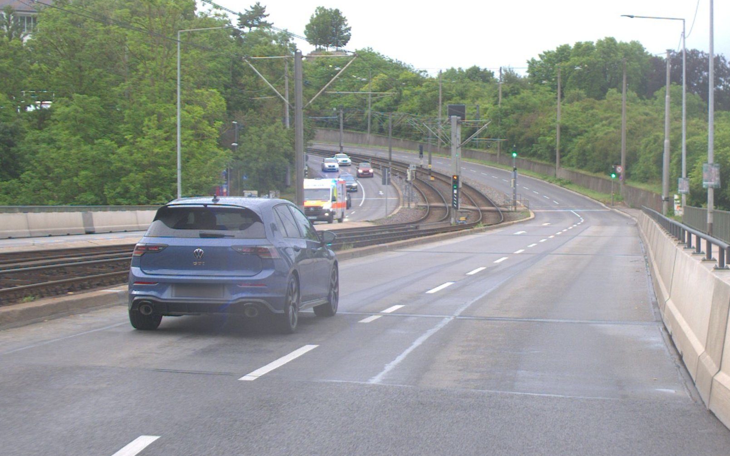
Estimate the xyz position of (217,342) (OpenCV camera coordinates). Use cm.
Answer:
(-145, 112, 1529)

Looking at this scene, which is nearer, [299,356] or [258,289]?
[299,356]

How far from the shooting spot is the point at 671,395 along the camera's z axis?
39.6 ft

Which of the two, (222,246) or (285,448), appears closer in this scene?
(285,448)

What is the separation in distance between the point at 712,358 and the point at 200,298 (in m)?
5.05

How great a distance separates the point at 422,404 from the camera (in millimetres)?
11318

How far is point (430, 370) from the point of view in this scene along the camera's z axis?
13329 mm

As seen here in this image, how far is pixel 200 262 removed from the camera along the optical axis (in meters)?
15.3

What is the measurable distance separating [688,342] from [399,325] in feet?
11.3

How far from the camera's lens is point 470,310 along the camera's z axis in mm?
20173

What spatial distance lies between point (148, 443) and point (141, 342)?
19.9 ft

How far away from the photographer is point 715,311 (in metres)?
13.4

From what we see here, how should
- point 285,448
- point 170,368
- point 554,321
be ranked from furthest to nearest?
1. point 554,321
2. point 170,368
3. point 285,448

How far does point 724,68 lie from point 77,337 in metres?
39.0

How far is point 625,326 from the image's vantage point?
17795 mm

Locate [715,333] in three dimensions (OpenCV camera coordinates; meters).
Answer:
(2.95, 0.88, 13.09)

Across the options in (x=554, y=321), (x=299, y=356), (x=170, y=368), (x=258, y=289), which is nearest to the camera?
(x=170, y=368)

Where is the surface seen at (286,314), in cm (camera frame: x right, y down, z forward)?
(-79, 86, 1560)

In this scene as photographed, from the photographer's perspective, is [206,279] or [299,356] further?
[206,279]

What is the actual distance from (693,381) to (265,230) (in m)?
4.59

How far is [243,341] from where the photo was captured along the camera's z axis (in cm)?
1548

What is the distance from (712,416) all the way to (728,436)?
0.92 meters

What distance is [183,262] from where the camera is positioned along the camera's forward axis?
15.4 metres
